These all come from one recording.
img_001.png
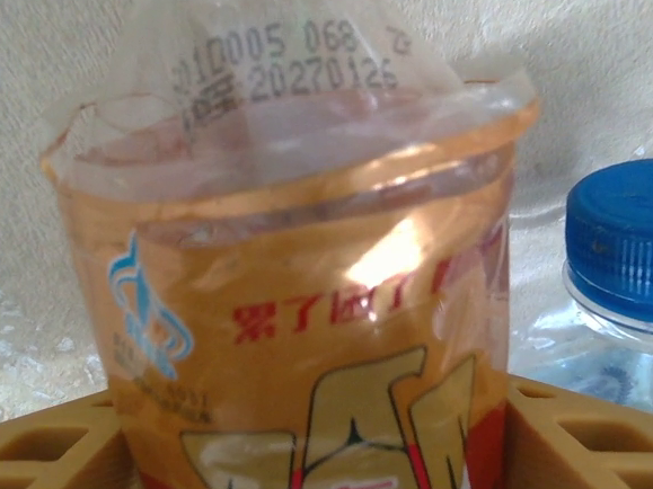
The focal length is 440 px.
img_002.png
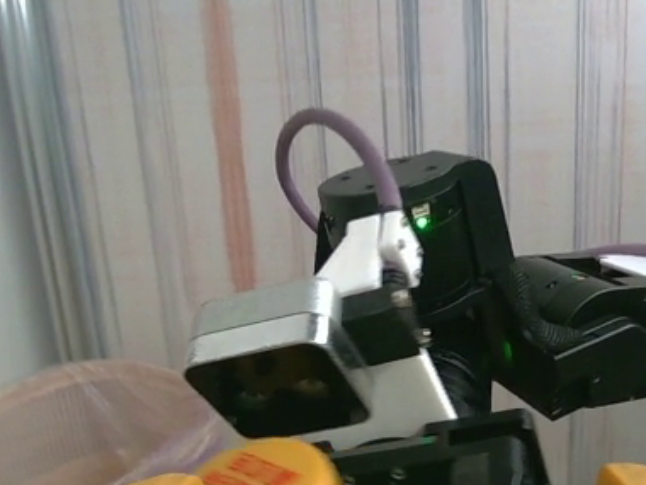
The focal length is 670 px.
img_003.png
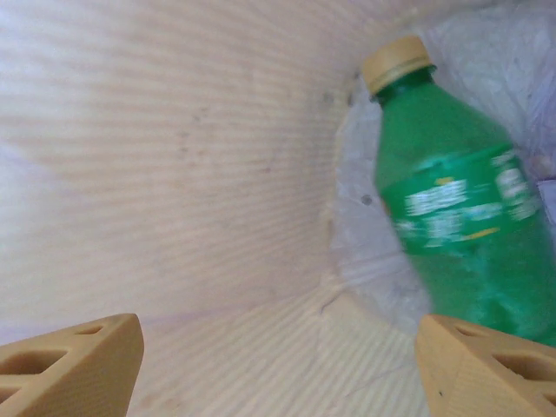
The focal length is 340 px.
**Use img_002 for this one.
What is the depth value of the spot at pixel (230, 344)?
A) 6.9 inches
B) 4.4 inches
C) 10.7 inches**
A)

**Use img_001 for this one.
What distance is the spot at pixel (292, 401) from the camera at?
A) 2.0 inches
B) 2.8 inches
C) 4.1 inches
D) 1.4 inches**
A)

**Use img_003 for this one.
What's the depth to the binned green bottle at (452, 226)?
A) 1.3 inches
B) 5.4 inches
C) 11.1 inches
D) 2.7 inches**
B)

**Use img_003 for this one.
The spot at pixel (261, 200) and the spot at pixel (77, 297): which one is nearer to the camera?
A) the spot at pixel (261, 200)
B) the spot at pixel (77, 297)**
B)

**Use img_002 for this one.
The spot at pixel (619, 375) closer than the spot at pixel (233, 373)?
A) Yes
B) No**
B)

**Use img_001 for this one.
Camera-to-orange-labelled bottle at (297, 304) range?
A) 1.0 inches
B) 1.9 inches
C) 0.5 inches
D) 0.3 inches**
B)

